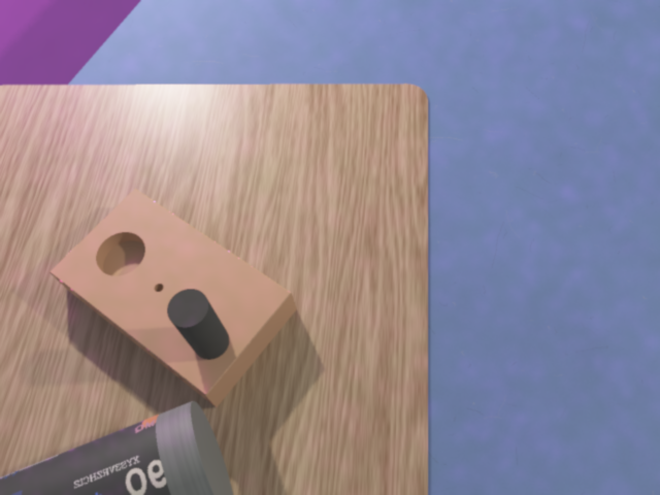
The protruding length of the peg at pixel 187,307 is 1.6 inches.
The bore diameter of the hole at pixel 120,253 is 1.0 inches.
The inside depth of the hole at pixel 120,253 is 0.4 inches.
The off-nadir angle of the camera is 29°.
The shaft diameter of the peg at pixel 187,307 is 0.7 inches.
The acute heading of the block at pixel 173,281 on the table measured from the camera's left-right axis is 37°.
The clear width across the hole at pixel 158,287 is 0.2 inches.
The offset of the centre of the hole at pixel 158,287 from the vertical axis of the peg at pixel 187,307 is 1.7 inches.
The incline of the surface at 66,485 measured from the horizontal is 13°.
